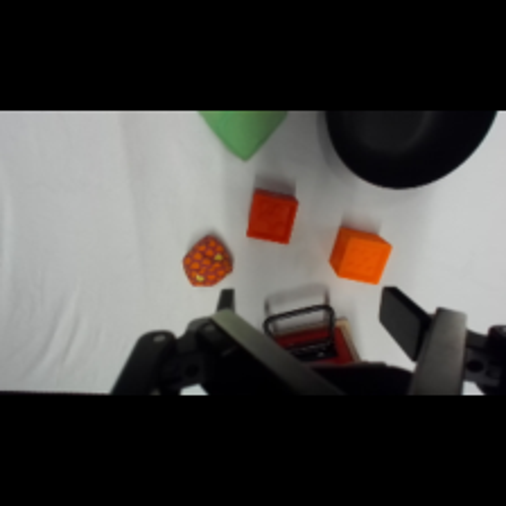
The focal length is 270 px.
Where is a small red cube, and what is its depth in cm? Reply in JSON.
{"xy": [272, 215], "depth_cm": 34.3}
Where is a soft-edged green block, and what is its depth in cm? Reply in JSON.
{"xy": [242, 132], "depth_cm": 33.0}
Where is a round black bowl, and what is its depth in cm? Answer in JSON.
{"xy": [398, 150], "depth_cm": 35.0}
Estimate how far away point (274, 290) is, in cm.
43.3
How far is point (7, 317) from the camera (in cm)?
47.2
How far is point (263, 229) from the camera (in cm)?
34.9
